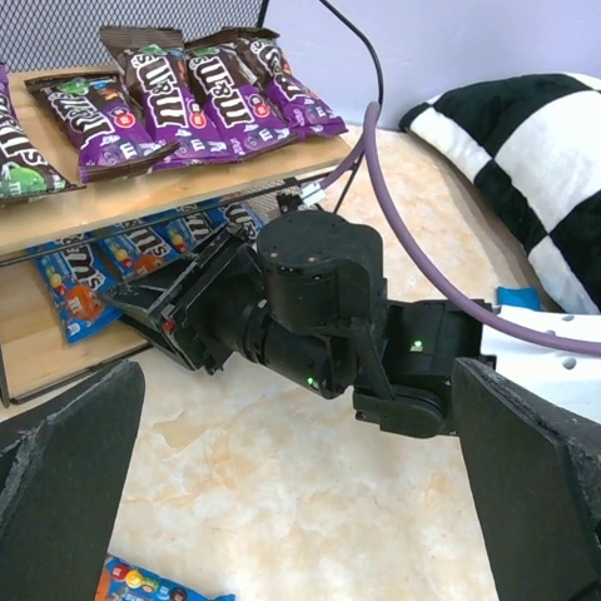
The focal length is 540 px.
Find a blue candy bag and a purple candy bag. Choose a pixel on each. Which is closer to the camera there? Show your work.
Blue candy bag: pixel (75, 274), depth: about 44.2 cm
Purple candy bag: pixel (145, 49), depth: about 38.8 cm
Compare the depths: 38.8 < 44.2
Closer: purple candy bag
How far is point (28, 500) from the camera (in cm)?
8.5
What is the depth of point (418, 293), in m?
0.616
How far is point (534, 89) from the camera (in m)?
0.713
